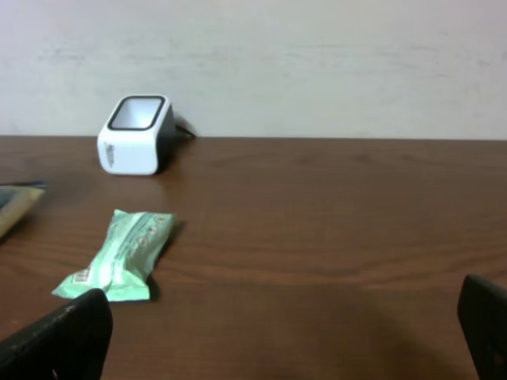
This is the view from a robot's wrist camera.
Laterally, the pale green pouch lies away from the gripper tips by 13.0 cm left.
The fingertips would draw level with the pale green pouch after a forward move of 15.8 cm.
